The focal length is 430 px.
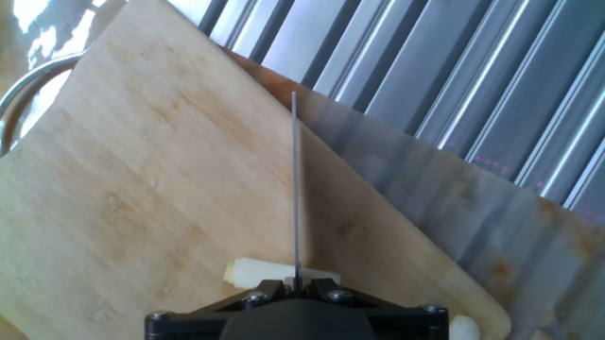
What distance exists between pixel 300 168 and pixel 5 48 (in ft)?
0.72

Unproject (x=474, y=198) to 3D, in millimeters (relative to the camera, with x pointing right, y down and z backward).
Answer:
(119, 23, -302)

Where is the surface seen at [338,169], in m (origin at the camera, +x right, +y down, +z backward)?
(0.022, 0.002, -0.284)

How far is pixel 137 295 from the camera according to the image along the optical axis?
29.0 cm

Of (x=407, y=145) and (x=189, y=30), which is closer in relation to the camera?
(x=189, y=30)

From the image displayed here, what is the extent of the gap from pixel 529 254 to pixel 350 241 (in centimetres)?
13.1

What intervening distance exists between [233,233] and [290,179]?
0.05 m

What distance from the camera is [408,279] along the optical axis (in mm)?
289

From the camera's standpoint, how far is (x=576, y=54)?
0.29m

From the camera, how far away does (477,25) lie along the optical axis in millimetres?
294

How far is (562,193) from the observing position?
0.30 meters

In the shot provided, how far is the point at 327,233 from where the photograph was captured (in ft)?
0.94

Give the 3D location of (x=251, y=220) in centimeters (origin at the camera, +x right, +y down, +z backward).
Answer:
(-3.6, 3.6, -28.6)

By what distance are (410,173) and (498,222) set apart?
71 mm

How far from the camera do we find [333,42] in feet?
0.97

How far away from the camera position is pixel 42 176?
0.933 ft

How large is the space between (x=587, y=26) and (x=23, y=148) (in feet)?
1.28

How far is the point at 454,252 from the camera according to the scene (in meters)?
0.30

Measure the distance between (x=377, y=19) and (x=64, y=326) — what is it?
0.983 ft
